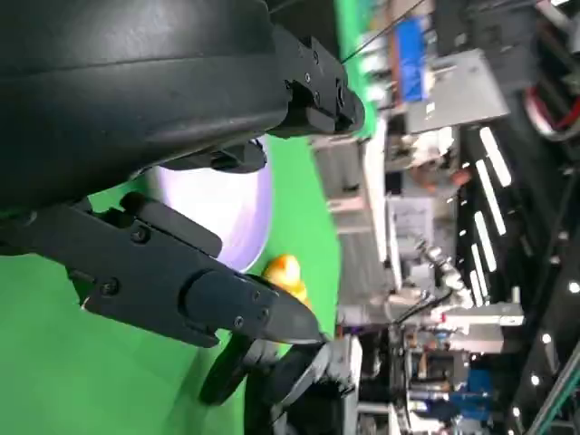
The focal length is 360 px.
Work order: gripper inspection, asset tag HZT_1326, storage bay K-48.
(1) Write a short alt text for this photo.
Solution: A black robotic gripper reaches over a green surface holding a pale round dish and a yellow-orange object, with a cluttered workshop behind.
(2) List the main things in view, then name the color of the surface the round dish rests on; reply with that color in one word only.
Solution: Green
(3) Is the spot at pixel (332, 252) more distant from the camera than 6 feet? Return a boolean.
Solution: false
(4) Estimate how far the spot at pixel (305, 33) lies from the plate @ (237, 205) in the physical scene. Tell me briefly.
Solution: 2.5 feet
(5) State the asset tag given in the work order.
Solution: The asset tag in the work order is HZT_1326.
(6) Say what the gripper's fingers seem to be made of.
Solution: They seem to be made of hard black plastic or dark-coated metal, held together with small screws.
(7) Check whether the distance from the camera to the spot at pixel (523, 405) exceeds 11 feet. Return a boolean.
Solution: true
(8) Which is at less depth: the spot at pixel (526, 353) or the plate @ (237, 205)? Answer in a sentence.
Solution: Pretty sure it's the plate @ (237, 205).
